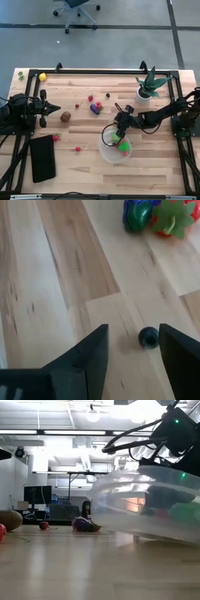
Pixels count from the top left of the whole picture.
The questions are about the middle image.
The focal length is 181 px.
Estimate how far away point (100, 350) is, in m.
0.08
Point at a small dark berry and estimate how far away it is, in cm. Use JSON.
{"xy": [148, 338], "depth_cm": 12.5}
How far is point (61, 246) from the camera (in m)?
0.16
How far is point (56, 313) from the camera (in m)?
0.13
